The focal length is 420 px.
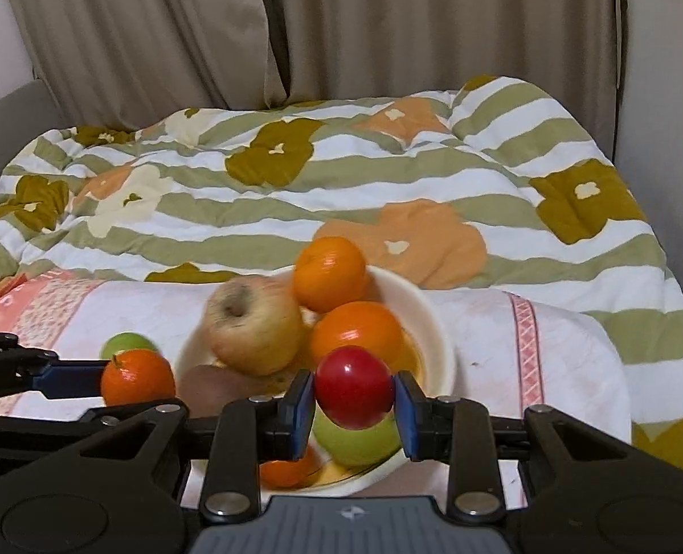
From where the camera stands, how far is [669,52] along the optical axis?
0.660 metres

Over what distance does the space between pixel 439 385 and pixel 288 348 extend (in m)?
0.101

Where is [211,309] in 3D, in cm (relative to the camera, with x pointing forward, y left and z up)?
(28.4, 9.0, -2.2)

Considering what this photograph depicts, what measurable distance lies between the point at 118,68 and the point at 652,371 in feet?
5.879

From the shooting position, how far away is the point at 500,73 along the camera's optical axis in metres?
1.133

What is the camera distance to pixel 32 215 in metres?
0.991

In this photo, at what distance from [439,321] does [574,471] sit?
22.4 centimetres

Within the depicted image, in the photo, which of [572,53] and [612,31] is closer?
[612,31]

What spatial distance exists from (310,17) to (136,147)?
726 mm

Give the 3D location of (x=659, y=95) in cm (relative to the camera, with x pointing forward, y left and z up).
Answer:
(76.3, -78.6, 45.4)

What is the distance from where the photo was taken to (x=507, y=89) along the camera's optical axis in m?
0.894

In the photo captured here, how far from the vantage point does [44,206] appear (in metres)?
1.025

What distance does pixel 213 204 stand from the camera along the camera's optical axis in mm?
889

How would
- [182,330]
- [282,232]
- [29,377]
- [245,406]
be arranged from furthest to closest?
[282,232] > [182,330] > [29,377] > [245,406]

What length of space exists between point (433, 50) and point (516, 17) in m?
0.281

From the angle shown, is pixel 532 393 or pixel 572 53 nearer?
pixel 532 393

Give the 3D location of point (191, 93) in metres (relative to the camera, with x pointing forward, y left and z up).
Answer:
(1.312, 0.522, 0.635)

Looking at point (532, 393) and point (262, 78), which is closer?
point (532, 393)

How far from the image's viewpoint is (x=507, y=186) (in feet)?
2.307

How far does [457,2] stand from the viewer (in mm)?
1008

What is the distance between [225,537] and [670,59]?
113.6cm

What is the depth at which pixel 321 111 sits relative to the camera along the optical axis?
117.7 centimetres

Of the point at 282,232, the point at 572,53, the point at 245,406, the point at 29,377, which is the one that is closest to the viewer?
the point at 245,406
